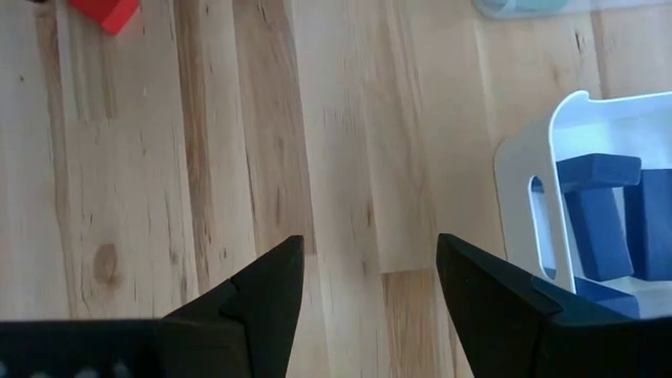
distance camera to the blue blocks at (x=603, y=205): 23.1 cm
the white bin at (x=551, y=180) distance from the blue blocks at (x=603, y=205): 9.5 cm
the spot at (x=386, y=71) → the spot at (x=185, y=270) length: 20.5 cm
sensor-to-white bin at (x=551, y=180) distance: 17.1 cm
